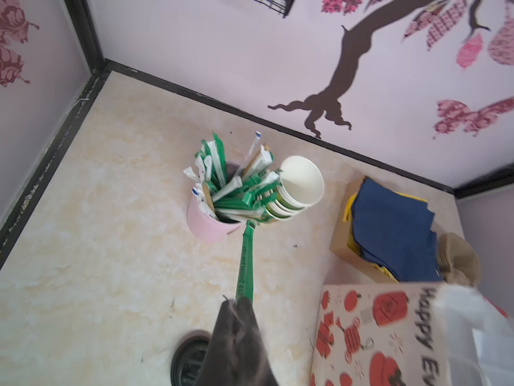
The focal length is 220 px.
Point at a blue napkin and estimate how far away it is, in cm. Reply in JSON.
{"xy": [395, 237], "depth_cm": 54.4}
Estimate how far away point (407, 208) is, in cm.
57.1
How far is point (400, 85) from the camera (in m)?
0.520
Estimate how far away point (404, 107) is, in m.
0.565
